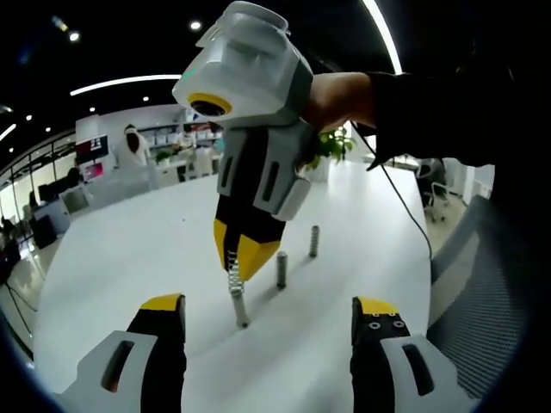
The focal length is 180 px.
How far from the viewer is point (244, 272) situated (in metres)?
0.139

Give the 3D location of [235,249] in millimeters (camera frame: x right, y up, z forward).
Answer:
(-34, -32, 157)

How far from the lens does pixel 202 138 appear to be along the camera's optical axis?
4.006 m

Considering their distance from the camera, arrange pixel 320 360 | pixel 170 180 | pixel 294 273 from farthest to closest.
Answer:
pixel 170 180, pixel 294 273, pixel 320 360

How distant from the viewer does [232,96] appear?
0.080 metres

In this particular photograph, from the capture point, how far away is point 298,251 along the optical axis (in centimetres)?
33.2

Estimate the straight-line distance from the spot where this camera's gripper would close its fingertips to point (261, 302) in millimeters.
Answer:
123

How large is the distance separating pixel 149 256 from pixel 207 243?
0.445ft

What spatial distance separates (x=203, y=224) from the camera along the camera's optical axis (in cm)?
45.5

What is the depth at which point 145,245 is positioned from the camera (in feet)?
1.142

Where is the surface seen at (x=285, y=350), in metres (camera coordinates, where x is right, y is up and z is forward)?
(0.012, -0.145, 0.152)

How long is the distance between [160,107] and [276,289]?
211.98 inches

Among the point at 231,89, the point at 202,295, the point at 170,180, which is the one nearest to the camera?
the point at 231,89

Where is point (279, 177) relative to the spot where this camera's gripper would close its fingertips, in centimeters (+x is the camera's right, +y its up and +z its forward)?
(0.0, 8.1, 0.1)

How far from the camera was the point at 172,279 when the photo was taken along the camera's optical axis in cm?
25.4

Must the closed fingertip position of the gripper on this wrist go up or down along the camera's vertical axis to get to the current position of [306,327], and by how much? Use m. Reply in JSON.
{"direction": "down", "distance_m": 0.074}

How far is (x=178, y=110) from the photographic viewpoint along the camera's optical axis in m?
3.947

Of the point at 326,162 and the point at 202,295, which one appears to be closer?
the point at 202,295

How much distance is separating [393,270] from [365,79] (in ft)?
0.932

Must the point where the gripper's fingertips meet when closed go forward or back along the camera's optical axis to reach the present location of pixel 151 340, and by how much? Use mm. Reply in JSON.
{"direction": "back", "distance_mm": 66}

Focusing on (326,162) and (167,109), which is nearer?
(326,162)

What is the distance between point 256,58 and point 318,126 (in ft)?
0.215

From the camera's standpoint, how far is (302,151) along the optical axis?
0.359 feet

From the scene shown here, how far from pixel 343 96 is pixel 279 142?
0.073 metres

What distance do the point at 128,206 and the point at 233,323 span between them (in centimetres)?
79.2

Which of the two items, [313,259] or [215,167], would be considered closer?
[313,259]

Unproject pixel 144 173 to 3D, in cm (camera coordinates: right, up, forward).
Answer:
(-82.9, 25.3, 93.0)
